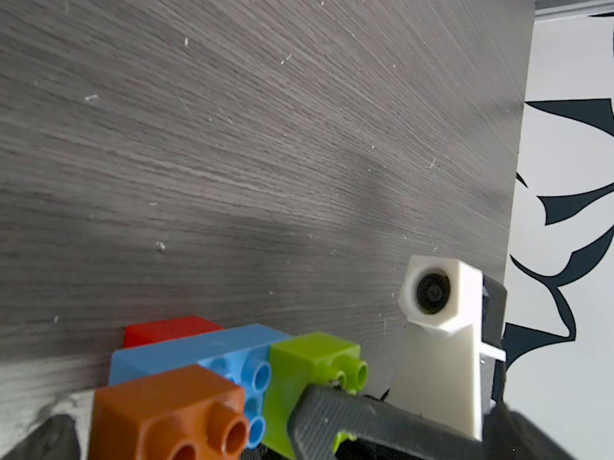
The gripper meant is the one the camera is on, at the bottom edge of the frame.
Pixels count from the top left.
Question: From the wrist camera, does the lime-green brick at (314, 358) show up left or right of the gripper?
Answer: Right.

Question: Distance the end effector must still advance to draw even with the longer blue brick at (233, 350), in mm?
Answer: 37 millimeters.

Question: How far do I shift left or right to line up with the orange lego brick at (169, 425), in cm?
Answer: Left: 2.2 centimeters.

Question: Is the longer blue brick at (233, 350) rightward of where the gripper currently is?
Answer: No.

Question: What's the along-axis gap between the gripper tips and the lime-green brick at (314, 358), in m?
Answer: 0.039 meters.

